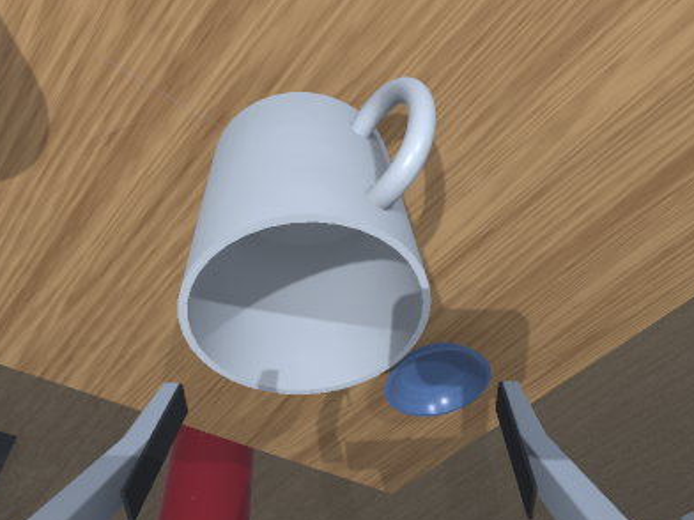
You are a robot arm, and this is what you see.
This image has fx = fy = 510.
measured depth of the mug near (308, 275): 27 centimeters
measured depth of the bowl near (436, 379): 38 centimeters
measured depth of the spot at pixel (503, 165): 27 centimeters
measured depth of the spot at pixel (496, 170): 27 centimeters
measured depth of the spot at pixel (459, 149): 26 centimeters
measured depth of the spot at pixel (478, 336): 36 centimeters
